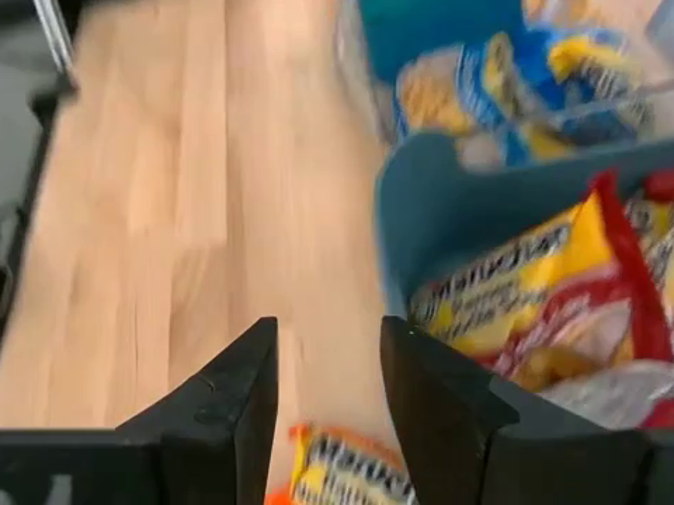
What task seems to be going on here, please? Sorting snack packets into bins, it seems.
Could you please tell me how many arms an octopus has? An octopus has eight arms.
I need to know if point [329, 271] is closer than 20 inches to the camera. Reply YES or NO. YES.
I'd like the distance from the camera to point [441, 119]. About 12.9 inches.
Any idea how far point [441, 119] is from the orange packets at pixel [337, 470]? About 9.3 inches.
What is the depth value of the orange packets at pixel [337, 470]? About 9.4 inches.
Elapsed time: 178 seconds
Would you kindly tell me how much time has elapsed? The elapsed time is 178 seconds.
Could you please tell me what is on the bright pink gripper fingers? The gripper fingers are black, not pink.
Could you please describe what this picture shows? A black two-fingered gripper is held over a light wooden surface, with an orange and yellow packet near its fingers and blue-green bins of colourful snack packets to the right.
